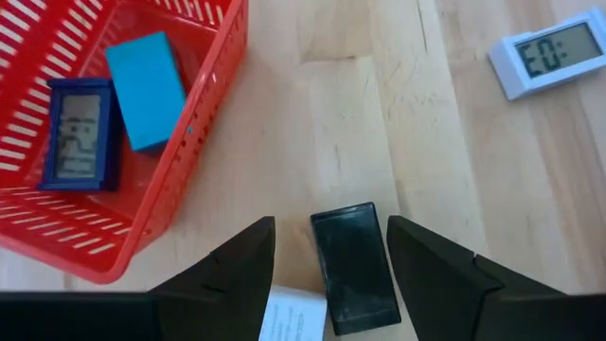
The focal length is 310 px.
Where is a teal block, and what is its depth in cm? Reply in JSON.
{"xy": [147, 90], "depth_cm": 16.2}
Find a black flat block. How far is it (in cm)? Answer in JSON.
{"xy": [355, 270], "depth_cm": 14.9}
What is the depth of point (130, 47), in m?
0.165
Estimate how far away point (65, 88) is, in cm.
16.4
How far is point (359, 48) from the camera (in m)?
0.186
